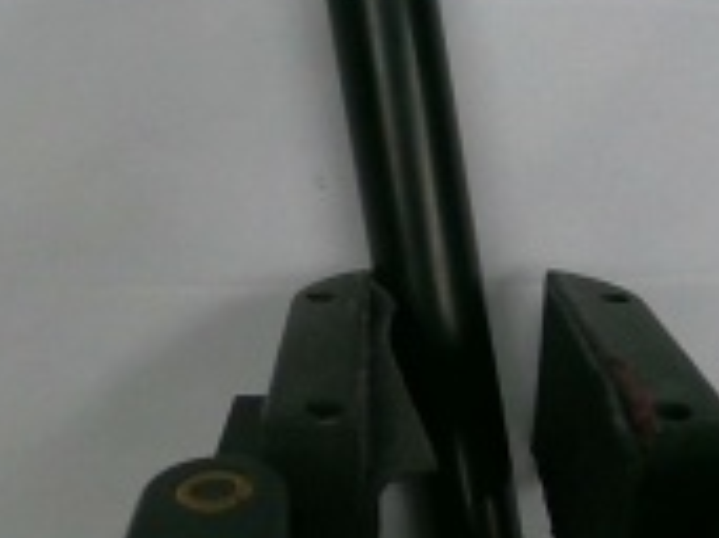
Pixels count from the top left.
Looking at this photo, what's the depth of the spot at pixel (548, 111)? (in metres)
0.106
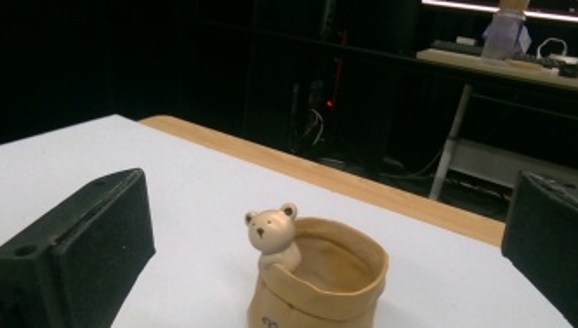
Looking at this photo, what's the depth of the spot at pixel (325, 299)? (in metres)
0.198
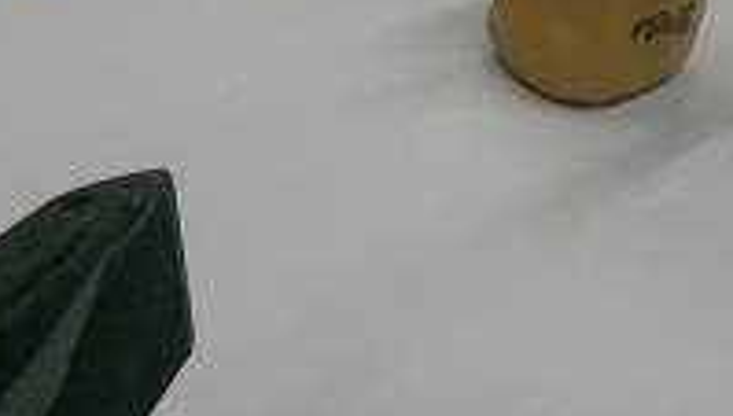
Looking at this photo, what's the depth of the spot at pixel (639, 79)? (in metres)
0.287
